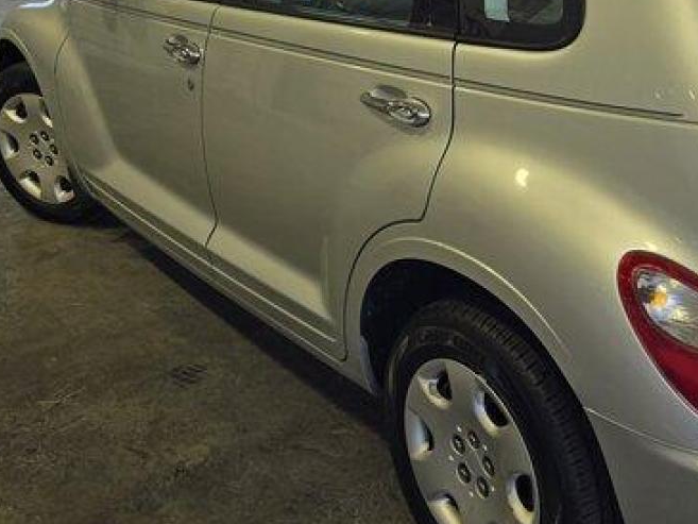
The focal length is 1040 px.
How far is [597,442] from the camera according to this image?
191 centimetres

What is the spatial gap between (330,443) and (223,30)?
1169 mm

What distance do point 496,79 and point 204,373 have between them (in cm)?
169

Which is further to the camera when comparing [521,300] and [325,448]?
[325,448]

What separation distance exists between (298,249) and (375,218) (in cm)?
46

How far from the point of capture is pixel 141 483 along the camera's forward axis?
2856 millimetres

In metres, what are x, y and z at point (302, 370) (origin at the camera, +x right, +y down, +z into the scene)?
(-0.14, 0.33, 3.33)

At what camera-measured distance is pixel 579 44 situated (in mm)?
1850

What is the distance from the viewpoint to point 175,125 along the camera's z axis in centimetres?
320

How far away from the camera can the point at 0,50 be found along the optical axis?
4583mm

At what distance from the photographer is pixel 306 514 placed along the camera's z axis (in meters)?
2.68

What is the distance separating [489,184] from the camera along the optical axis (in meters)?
1.99

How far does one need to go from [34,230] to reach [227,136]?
191cm

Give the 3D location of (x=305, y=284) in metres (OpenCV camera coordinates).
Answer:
(-0.11, 0.05, 2.74)

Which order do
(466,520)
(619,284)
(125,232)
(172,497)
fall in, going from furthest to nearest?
(125,232) > (172,497) > (466,520) > (619,284)

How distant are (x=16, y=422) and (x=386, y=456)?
1.07 m

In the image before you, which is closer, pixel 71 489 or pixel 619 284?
pixel 619 284

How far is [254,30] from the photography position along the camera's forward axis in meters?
2.74

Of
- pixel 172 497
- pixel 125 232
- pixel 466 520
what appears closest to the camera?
pixel 466 520

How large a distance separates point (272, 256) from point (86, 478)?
0.73 m

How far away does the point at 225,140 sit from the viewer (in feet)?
9.62

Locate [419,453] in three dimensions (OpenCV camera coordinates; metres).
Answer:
(0.16, 0.43, 2.40)
